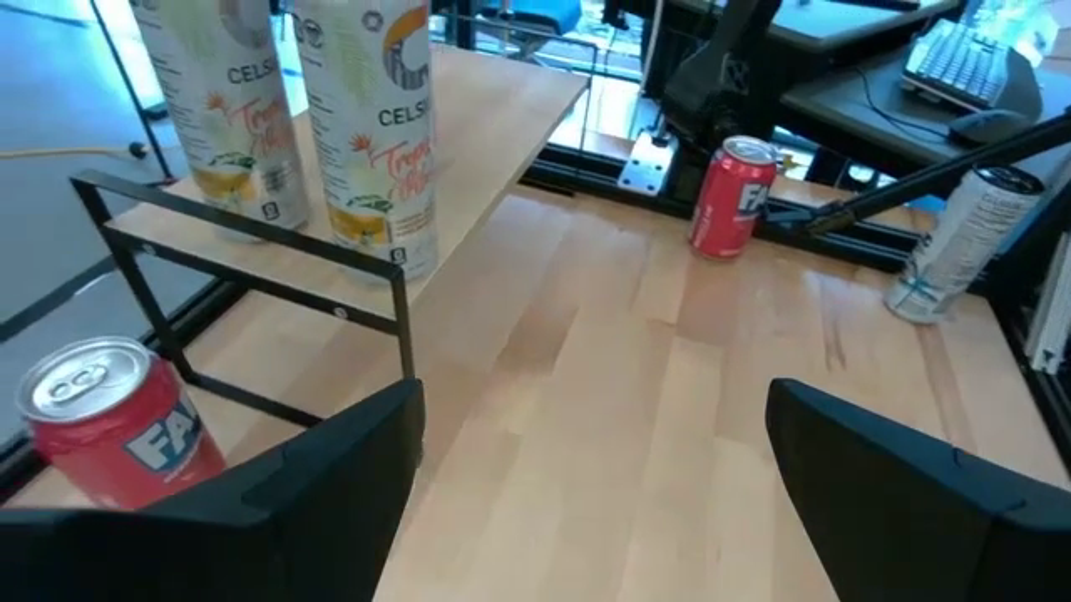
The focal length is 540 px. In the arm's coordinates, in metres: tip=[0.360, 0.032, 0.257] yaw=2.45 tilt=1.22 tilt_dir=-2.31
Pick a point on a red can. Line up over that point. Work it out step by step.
Red can: pixel (121, 433)
Spot straight below the gripper: below the image
Error right in the image: about -0.200 m
Error up in the image: about 0.089 m
Image right, in the arm's axes = (cos(yaw), sin(yaw)) = (cos(2.45), sin(2.45)) = (-0.770, 0.638)
Image up, in the arm's axes = (-sin(yaw), cos(yaw)) = (-0.638, -0.770)
Move = error right * image right + error up * image up = -0.200 * (-0.770, 0.638) + 0.089 * (-0.638, -0.770) = (0.097, -0.196) m
Target = tip + move = (0.360, 0.032) + (0.097, -0.196) = (0.457, -0.164) m
Distance to move = sqrt(0.097^2 + (-0.196)^2) = 0.219 m
Lined up before the move (within 0.02 m)? 0.219 >= 0.02, so no
